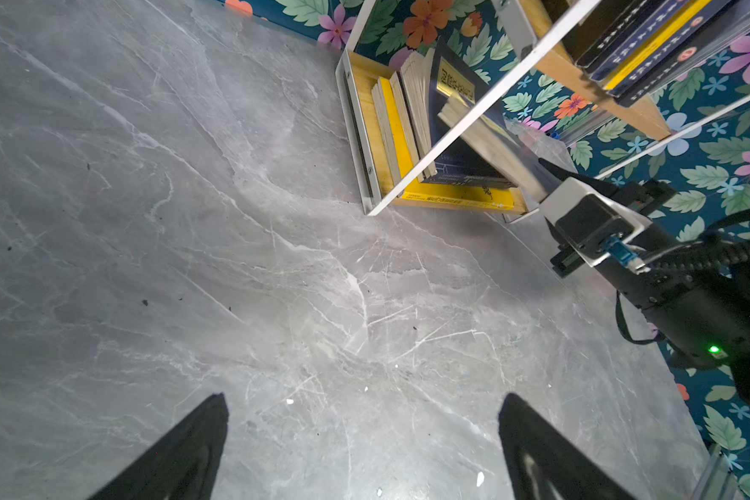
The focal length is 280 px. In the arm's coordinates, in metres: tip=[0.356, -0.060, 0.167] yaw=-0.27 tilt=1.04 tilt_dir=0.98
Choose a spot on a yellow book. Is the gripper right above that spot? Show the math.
Yellow book: at (680, 20)
Spot straight below the gripper: (263, 414)
Error right in the picture ≈ 0.152 m
Error up in the picture ≈ 0.187 m
Picture right, in the arm's axes = (cos(yaw), sin(yaw)) = (cos(-0.27), sin(-0.27)) = (0.964, -0.267)
Picture up, in the arm's axes = (-sin(yaw), cos(yaw)) = (0.267, 0.964)
Move = error right * picture right + error up * picture up = 0.152 * (0.964, -0.267) + 0.187 * (0.267, 0.964) = (0.196, 0.140) m
Goal = tip + move = (0.356, -0.060) + (0.196, 0.140) = (0.552, 0.080) m
Length of the move = sqrt(0.196^2 + 0.140^2) = 0.241 m
Lined up (within 0.02 m)? 0.241 >= 0.02, so no
